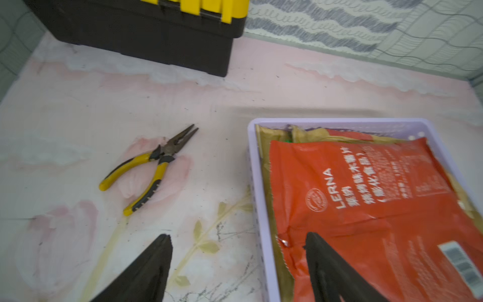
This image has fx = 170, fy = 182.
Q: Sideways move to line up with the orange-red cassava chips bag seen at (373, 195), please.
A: right 16.6 centimeters
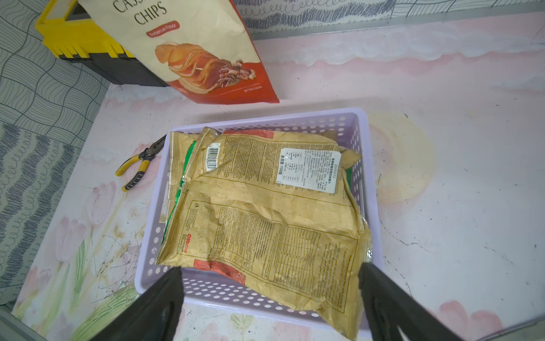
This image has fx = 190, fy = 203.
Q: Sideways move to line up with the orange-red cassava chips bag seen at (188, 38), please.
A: left 11.8 centimeters
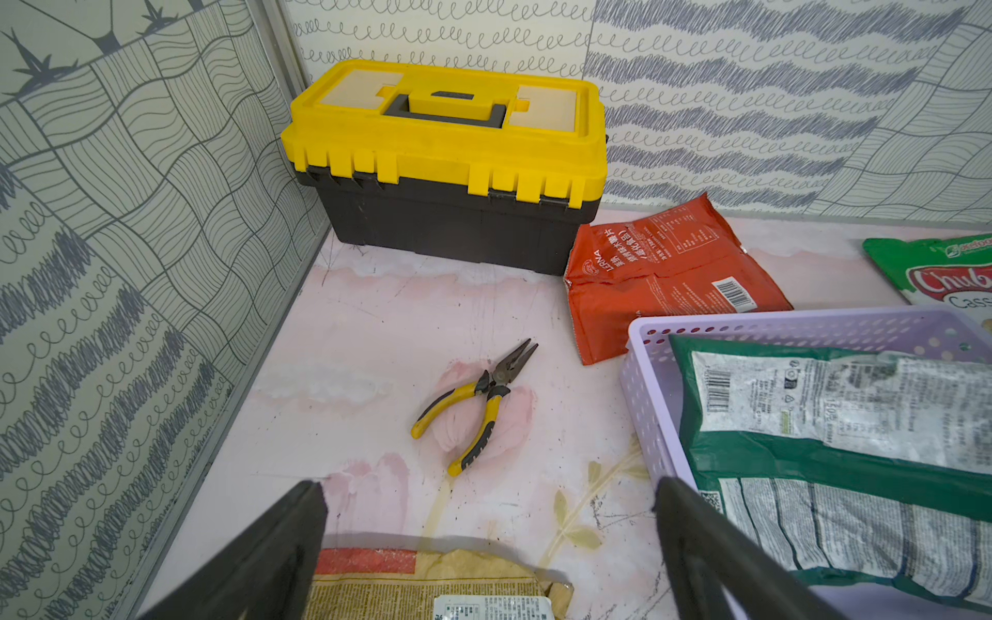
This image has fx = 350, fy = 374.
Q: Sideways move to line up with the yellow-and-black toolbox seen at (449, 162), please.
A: left 4.1 centimeters
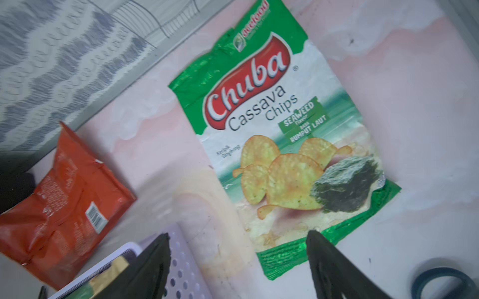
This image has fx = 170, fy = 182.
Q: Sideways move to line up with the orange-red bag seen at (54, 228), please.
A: left 36.5 centimeters
